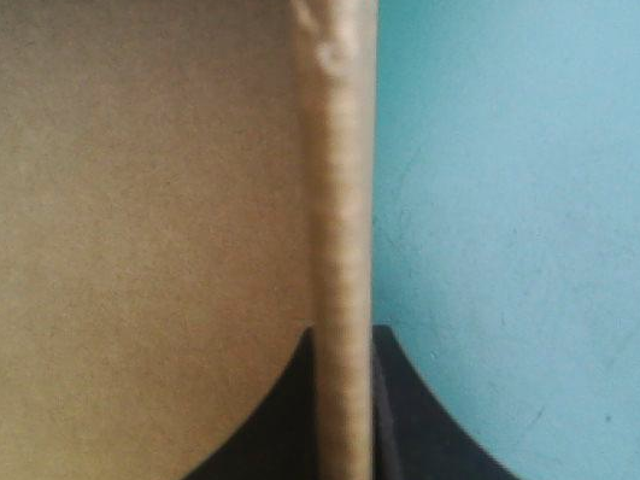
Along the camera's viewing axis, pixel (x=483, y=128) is 39.0 cm out.
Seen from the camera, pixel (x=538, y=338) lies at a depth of 35.7 cm.
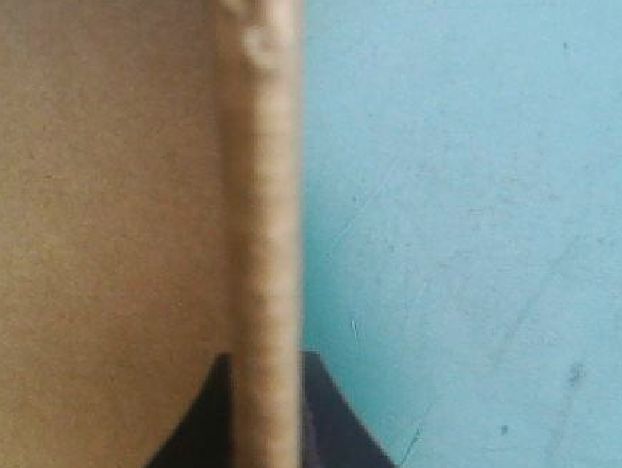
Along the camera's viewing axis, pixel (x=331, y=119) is 32.9 cm out.
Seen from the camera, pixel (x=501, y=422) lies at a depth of 31.2 cm.
